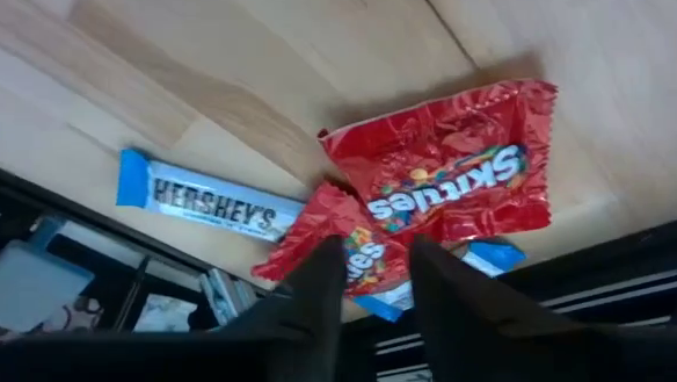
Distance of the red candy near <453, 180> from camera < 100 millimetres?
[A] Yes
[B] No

B

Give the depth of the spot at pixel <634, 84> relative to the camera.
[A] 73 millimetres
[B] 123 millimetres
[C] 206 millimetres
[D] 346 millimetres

B

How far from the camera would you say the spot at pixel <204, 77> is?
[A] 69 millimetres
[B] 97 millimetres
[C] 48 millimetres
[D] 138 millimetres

D

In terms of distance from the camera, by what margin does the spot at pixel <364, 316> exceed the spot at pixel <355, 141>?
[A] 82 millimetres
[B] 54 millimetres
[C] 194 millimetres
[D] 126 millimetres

D

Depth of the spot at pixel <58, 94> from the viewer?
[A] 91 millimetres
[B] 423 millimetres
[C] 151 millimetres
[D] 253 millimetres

C

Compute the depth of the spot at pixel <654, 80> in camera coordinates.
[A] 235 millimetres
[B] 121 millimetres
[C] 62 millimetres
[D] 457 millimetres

B

